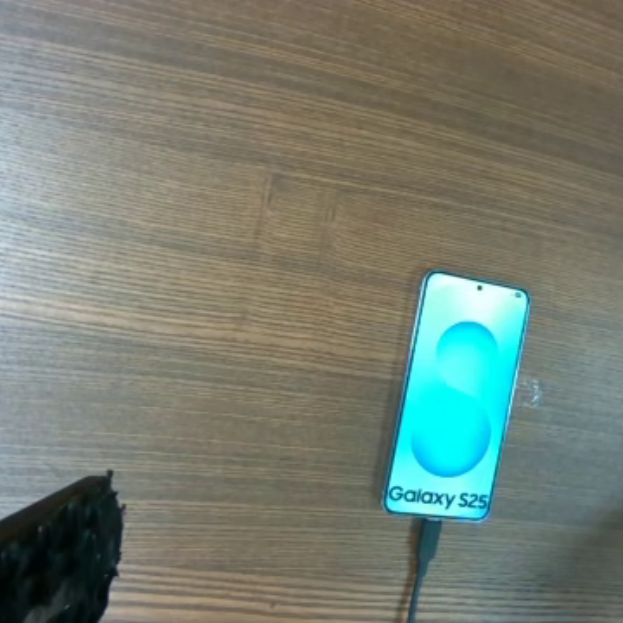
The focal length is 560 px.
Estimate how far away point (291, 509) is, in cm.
32.2
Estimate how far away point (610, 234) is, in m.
0.38
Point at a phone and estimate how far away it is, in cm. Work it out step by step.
Location: (473, 312)
Opposite edges: (435, 517), (478, 280)
Size in the image = √((478 − 435)² + (517 − 280)²) = 241 px
True size ≈ 14.6 cm
Depth = focal length × true size ÷ size in the image = 560 × 14.6 ÷ 241 = 33.9 cm
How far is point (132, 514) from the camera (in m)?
0.30
